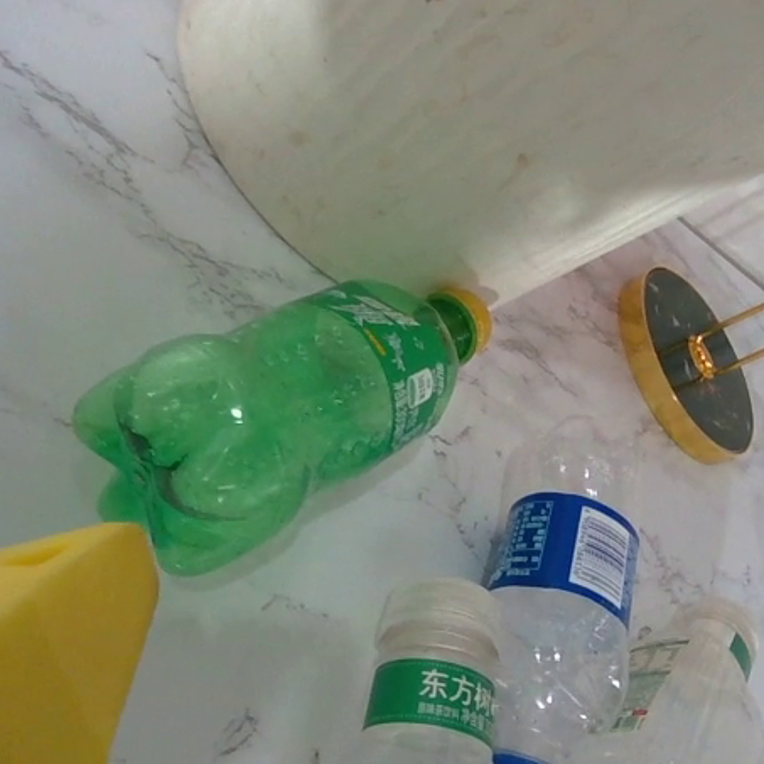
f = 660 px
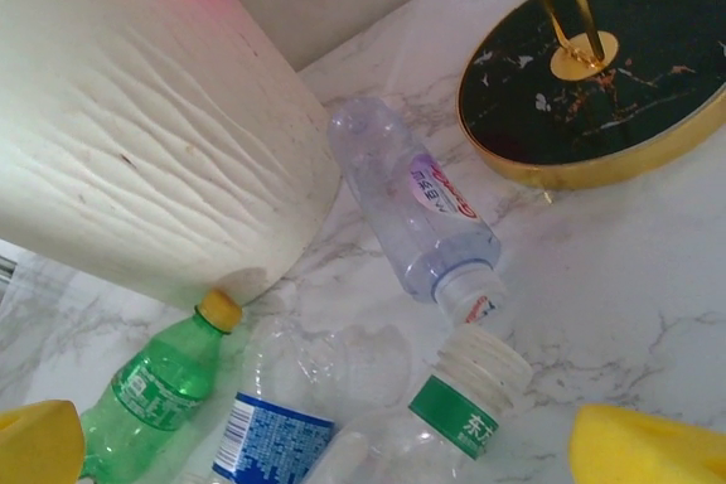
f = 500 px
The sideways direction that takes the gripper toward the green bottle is left.
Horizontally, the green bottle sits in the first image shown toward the left.
